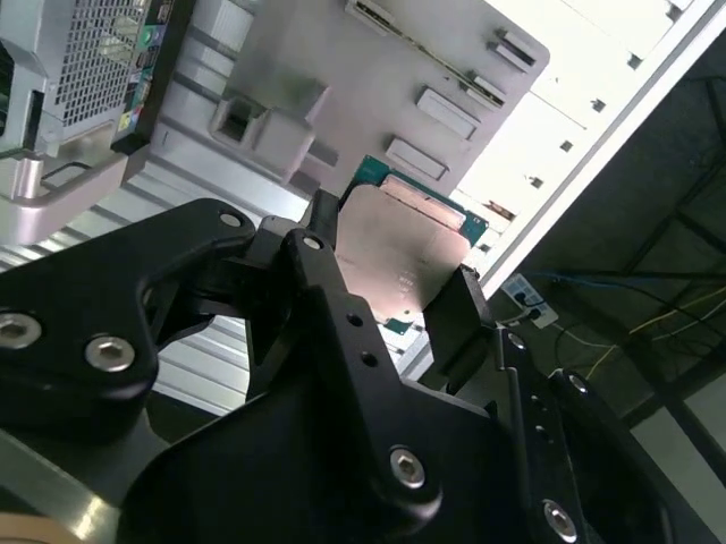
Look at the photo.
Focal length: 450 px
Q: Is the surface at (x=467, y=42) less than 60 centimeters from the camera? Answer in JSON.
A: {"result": true}
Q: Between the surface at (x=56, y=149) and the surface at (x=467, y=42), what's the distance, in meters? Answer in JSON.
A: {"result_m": 0.300}
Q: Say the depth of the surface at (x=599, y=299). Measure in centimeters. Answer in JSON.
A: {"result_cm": 141.9}
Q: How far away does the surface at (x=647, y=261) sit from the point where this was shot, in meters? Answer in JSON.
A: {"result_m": 1.350}
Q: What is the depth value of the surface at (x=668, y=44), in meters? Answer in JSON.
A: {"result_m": 0.355}
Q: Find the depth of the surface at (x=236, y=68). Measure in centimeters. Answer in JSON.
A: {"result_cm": 36.9}
